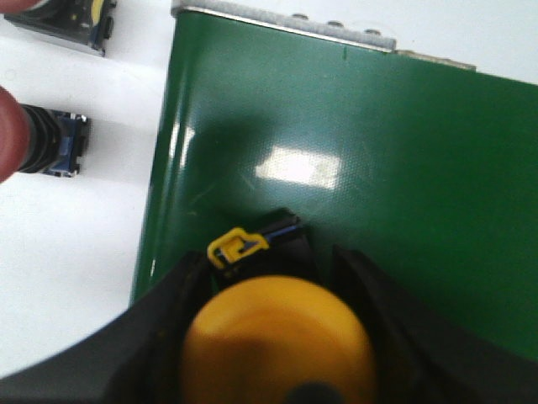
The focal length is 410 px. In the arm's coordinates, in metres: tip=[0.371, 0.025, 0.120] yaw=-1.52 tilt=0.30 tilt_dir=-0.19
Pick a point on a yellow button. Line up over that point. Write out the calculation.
Yellow button: pixel (277, 337)
Where the gripper would land: (268, 302)
Offset right in the image ~ -0.002 m
Offset up in the image ~ 0.006 m (as if seen from straight overhead; perspective puts the point's pixel below the landing spot)
Image right, in the arm's axes = (cos(yaw), sin(yaw)) = (cos(-1.52), sin(-1.52)) = (0.051, -0.999)
Image up, in the arm's axes = (-sin(yaw), cos(yaw)) = (0.999, 0.051)
Move = offset right * image right + offset up * image up = -0.002 * (0.051, -0.999) + 0.006 * (0.999, 0.051) = (0.006, 0.002) m
Target = tip + move = (0.371, 0.025) + (0.006, 0.002) = (0.377, 0.027) m
Length of the move = sqrt(0.006**2 + 0.002**2) = 0.006 m
Lined up to begin with (within 0.02 m)? 0.006 < 0.02, so yes
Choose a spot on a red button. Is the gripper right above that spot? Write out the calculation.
Red button: pixel (38, 142)
Where the gripper would land: (268, 302)
Offset right in the image ~ -0.086 m
Offset up in the image ~ 0.043 m
Image right, in the arm's axes = (cos(yaw), sin(yaw)) = (cos(-1.52), sin(-1.52)) = (0.051, -0.999)
Image up, in the arm's axes = (-sin(yaw), cos(yaw)) = (0.999, 0.051)
Move = offset right * image right + offset up * image up = -0.086 * (0.051, -0.999) + 0.043 * (0.999, 0.051) = (0.039, 0.088) m
Target = tip + move = (0.371, 0.025) + (0.039, 0.088) = (0.410, 0.113) m
Length of the move = sqrt(0.039**2 + 0.088**2) = 0.096 m
Lined up (within 0.02 m)? 0.096 >= 0.02, so no
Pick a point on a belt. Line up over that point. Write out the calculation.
Belt: pixel (378, 167)
Where the gripper would land: (268, 302)
Offset right in the image ~ 0.044 m
Offset up in the image ~ 0.039 m
Image right, in the arm's axes = (cos(yaw), sin(yaw)) = (cos(-1.52), sin(-1.52)) = (0.051, -0.999)
Image up, in the arm's axes = (-sin(yaw), cos(yaw)) = (0.999, 0.051)
Move = offset right * image right + offset up * image up = 0.044 * (0.051, -0.999) + 0.039 * (0.999, 0.051) = (0.041, -0.042) m
Target = tip + move = (0.371, 0.025) + (0.041, -0.042) = (0.412, -0.017) m
Length of the move = sqrt(0.041**2 + (-0.042)**2) = 0.059 m
Lined up to begin with (within 0.02 m)? 0.059 >= 0.02, so no
